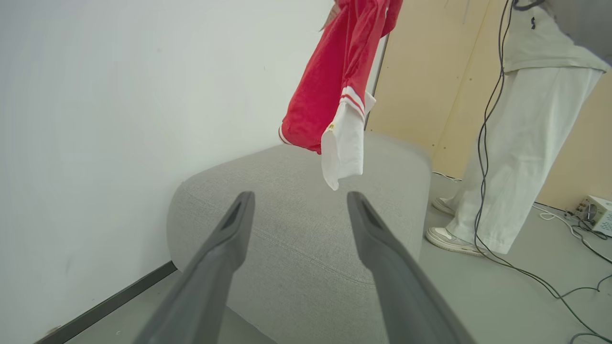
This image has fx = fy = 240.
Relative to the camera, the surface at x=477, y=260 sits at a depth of 95 cm.
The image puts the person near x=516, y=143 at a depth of 80 cm.
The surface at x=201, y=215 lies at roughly 49 cm from the camera.
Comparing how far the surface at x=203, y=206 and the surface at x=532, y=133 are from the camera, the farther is the surface at x=532, y=133.
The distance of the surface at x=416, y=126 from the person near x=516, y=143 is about 112 cm.
